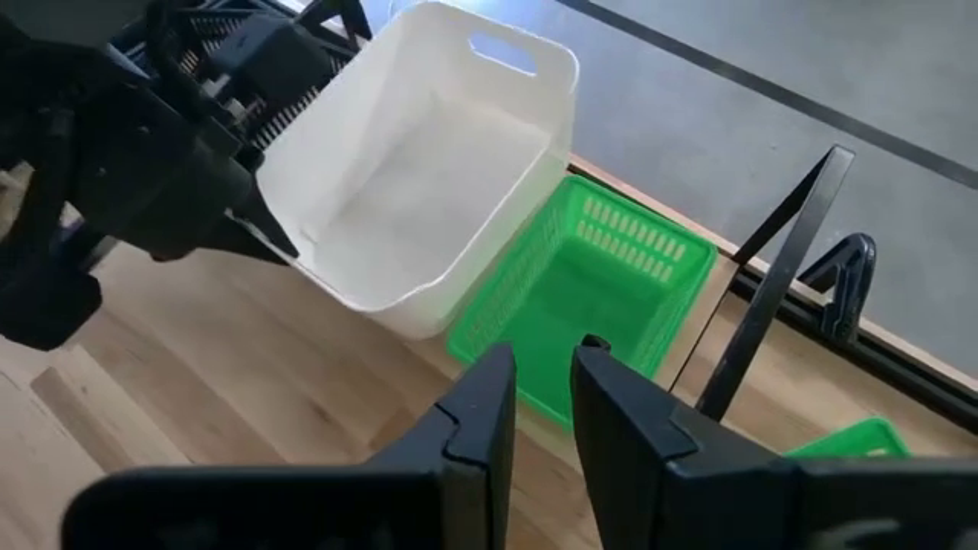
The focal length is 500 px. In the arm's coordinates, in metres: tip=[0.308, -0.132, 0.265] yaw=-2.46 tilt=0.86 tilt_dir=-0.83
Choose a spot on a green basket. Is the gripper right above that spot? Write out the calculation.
Green basket: pixel (589, 291)
Going straight down, the gripper lands at: (536, 487)
Gap right in the picture: about 0.046 m
Gap up in the picture: about 0.142 m
Picture right, in the arm's axes = (cos(yaw), sin(yaw)) = (cos(-2.46), sin(-2.46)) = (-0.777, -0.630)
Picture up, in the arm's axes = (-sin(yaw), cos(yaw)) = (0.630, -0.777)
Move = gap right * picture right + gap up * picture up = 0.046 * (-0.777, -0.630) + 0.142 * (0.630, -0.777) = (0.054, -0.139) m
New position = tip + move = (0.308, -0.132) + (0.054, -0.139) = (0.362, -0.271) m
Length of the move = sqrt(0.054^2 + (-0.139)^2) = 0.149 m
Lined up (within 0.02 m)? 0.149 >= 0.02, so no
